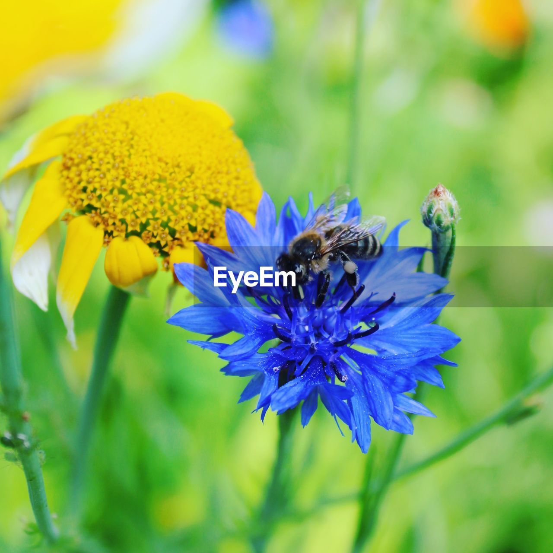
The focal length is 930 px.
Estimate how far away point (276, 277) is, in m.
0.126
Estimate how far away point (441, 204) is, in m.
0.113
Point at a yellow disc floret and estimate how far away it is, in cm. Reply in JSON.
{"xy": [159, 171], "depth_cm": 12.3}
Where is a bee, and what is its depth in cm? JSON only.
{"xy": [332, 245], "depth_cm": 12.9}
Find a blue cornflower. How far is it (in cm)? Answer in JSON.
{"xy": [325, 335], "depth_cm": 12.2}
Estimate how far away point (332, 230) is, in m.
0.132
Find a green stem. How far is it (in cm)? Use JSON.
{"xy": [96, 387], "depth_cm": 13.2}
